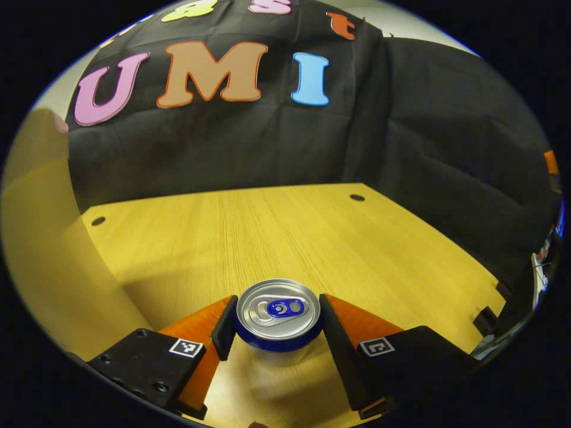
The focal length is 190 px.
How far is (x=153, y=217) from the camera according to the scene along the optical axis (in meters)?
0.407

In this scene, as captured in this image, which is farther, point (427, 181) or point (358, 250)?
point (427, 181)

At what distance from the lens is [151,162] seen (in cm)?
45.8

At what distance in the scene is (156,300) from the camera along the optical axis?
0.661 feet

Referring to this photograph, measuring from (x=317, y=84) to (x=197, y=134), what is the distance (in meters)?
0.464

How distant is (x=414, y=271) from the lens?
0.302 m

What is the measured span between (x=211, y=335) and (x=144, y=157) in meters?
0.603

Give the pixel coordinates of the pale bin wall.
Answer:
(39, 249)

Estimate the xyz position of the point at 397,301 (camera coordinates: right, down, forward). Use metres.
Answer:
(0.186, 0.162, 0.237)

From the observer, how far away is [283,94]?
513mm

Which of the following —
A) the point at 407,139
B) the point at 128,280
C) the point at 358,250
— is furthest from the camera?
the point at 407,139

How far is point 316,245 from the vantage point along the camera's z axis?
0.371 metres

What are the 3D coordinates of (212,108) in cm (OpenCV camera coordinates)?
(-21.8, -36.6, 45.6)

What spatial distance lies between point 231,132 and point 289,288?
56.0cm

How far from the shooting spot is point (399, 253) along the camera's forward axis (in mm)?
358

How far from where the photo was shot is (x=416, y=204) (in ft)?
2.455

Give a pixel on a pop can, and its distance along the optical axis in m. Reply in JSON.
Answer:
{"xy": [278, 312], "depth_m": 0.113}

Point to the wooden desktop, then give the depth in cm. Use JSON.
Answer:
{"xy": [280, 238], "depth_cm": 38.8}

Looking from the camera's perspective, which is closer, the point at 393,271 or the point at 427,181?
the point at 393,271

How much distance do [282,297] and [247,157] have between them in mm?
565
